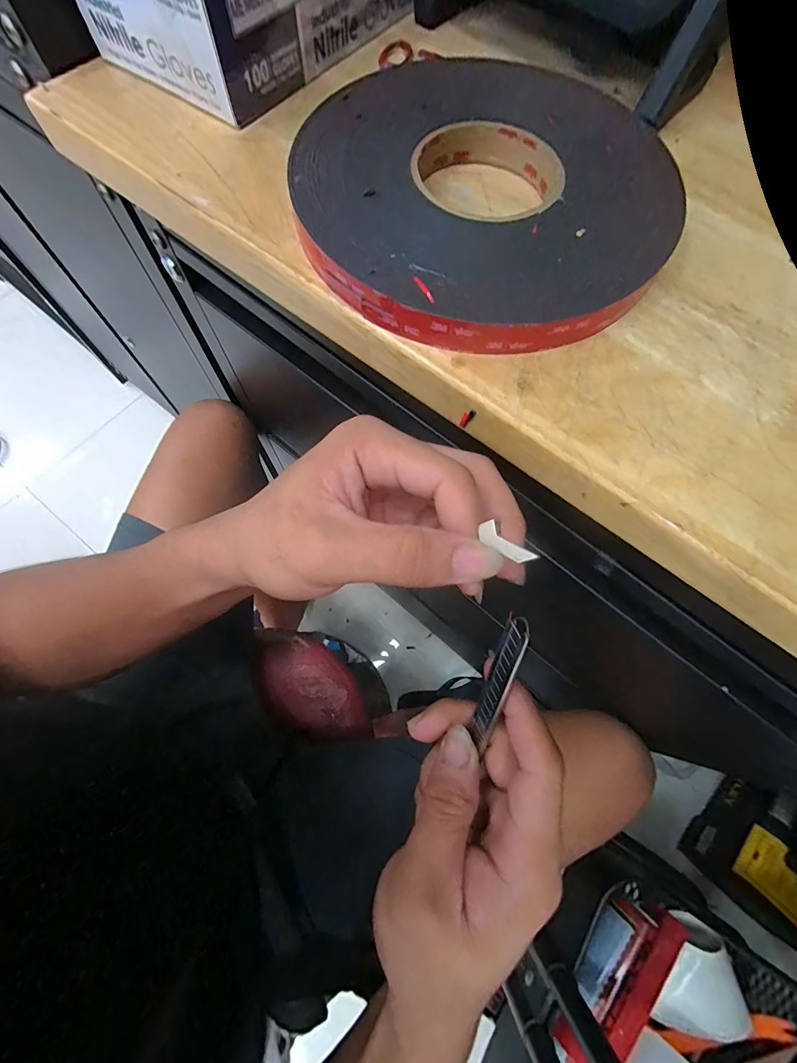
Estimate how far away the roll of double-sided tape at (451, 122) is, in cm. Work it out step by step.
Opposite edges: (290, 201), (685, 201)
True span ≈ 22.7 cm
Span in pixels = 685 − 290 = 395 px
Focal length ≈ 400 px
Depth = focal length × true span ÷ span in pixels = 400 × 22.7 ÷ 395 = 23.0 cm
